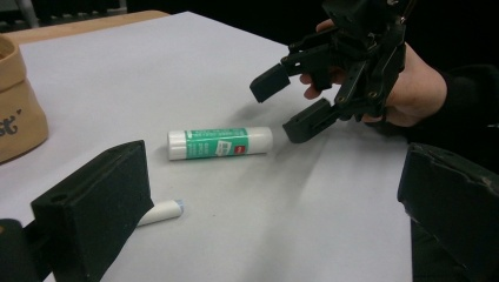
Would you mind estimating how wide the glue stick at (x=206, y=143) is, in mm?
24 millimetres

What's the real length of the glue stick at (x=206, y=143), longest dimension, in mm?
95 millimetres

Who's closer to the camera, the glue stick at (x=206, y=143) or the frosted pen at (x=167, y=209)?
the frosted pen

